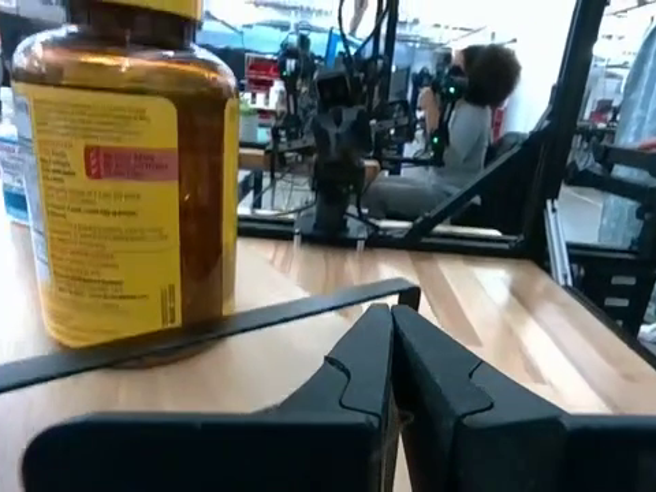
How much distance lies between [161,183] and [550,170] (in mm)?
722

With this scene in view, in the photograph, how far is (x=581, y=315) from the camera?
568mm

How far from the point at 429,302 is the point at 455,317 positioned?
0.145 feet

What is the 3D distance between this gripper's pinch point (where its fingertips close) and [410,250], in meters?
0.673

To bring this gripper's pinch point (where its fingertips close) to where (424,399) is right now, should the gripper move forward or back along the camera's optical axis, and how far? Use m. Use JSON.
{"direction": "back", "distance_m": 0.035}

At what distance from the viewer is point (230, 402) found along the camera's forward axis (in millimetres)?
141

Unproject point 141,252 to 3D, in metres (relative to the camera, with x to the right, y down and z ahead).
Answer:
(-0.060, 0.002, 0.147)

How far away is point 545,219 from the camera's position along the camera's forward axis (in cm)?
72.8

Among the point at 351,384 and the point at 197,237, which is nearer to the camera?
the point at 351,384

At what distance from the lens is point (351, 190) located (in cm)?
74.4

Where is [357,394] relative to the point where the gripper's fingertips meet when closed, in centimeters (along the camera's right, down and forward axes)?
(-1.3, 0.1, -4.6)

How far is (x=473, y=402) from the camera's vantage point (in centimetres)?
6.0

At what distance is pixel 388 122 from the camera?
597 mm

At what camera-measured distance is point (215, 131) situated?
15.3cm

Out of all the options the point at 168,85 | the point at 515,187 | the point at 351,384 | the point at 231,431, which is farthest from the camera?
the point at 515,187

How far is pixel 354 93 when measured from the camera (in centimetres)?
59.1

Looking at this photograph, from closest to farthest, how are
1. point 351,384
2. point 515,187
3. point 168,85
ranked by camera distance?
point 351,384
point 168,85
point 515,187

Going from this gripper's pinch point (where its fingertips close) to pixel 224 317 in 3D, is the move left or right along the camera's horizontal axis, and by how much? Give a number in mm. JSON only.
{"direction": "left", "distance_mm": 58}

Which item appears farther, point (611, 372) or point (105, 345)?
point (611, 372)

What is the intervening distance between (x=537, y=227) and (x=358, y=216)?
0.311 meters

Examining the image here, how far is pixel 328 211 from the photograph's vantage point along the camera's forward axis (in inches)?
29.81

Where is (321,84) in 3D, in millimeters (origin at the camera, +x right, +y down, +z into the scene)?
(-7, -219, 602)

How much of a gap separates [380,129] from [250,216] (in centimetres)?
32.6

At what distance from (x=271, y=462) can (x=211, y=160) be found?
0.439 feet

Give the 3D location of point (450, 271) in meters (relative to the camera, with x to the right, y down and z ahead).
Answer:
(0.194, 0.040, 0.689)

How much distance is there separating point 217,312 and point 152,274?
34mm

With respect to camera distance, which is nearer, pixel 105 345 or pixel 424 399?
pixel 424 399
